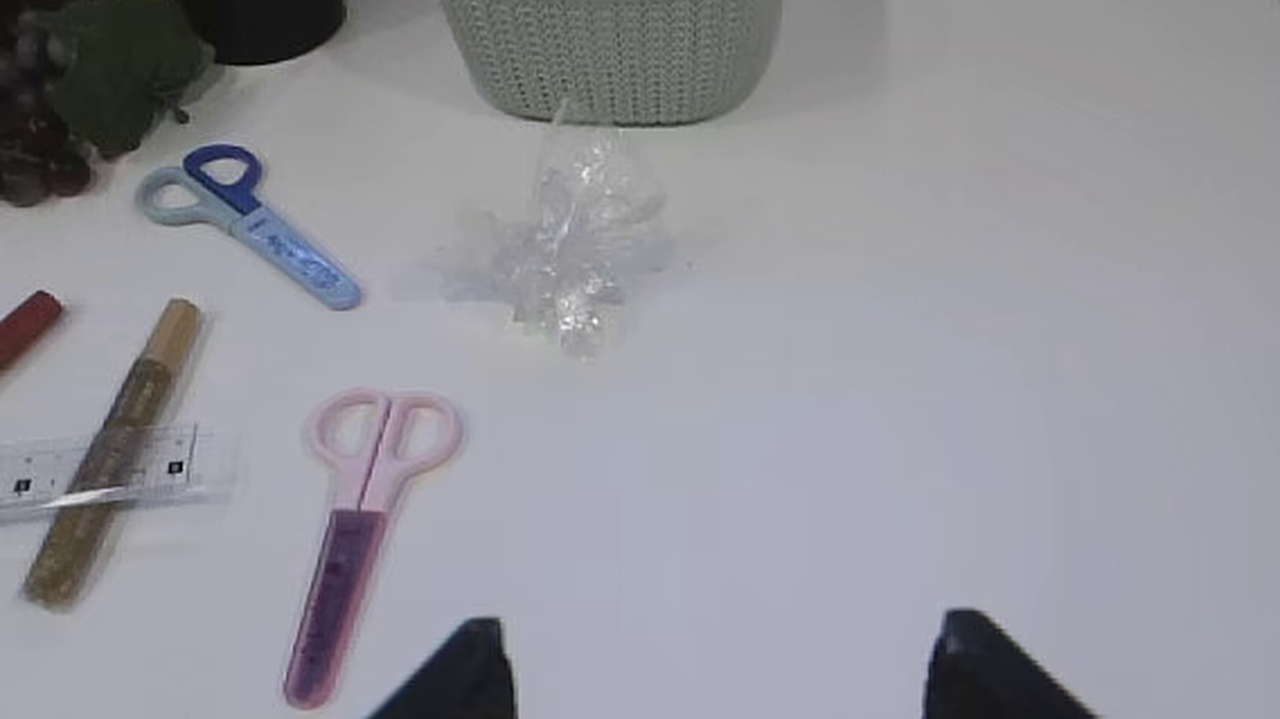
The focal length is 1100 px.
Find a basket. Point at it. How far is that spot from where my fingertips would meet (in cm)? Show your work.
Where the fingertips would meet: pixel (715, 644), depth ~ 12.1 cm
Basket: pixel (634, 21), depth ~ 46.5 cm
Ahead = object depth - fingertip depth = 46.5 - 12.1 = 34.4 cm
Right of the fingertips ~ -3.7 cm
Down from the fingertips ~ -19.0 cm
Distance = sqrt(ahead**2 + right**2 + down**2) = sqrt(34.4**2 + (-3.7)**2 + (-19.0)**2) = 39.5 cm
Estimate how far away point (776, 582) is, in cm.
37.8
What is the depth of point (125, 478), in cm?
38.1
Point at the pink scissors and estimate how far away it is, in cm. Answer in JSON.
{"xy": [372, 476], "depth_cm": 39.5}
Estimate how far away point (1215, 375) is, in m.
0.436
